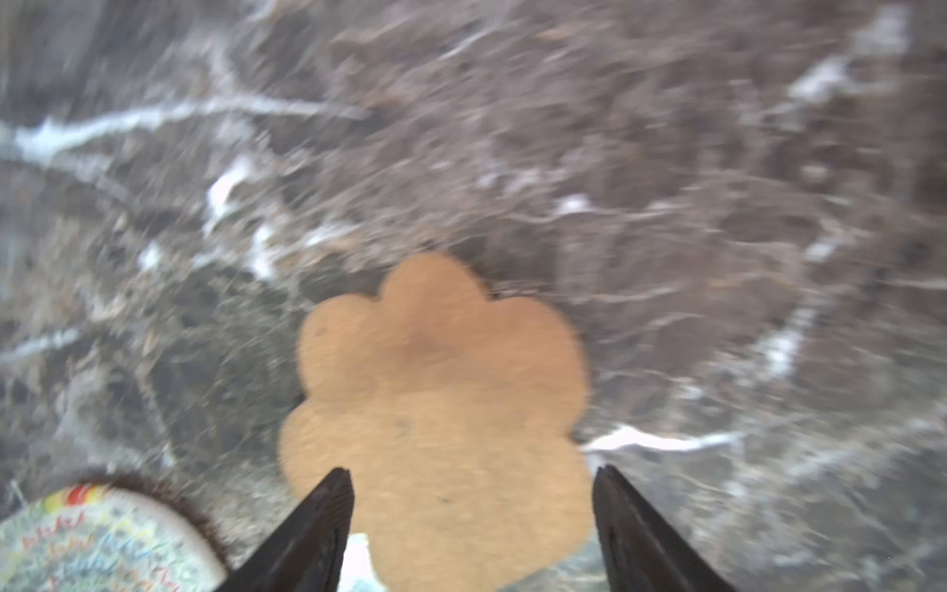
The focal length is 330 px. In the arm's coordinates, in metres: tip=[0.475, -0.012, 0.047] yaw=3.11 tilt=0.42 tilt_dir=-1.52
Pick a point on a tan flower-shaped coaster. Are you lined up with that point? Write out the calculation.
Tan flower-shaped coaster: pixel (445, 385)
Where the gripper would land: (469, 437)
Error right in the image ≈ -0.009 m
Error up in the image ≈ 0.019 m
Image right, in the arm's axes = (cos(yaw), sin(yaw)) = (cos(3.11), sin(3.11)) = (-1.000, 0.032)
Image up, in the arm's axes = (-sin(yaw), cos(yaw)) = (-0.032, -1.000)
Move = error right * image right + error up * image up = -0.009 * (-1.000, 0.032) + 0.019 * (-0.032, -1.000) = (0.008, -0.019) m
Target = tip + move = (0.475, -0.012) + (0.008, -0.019) = (0.483, -0.031) m
Distance to move = sqrt(0.008^2 + (-0.019)^2) = 0.021 m
Lined up (within 0.02 m)? 0.021 >= 0.02, so no
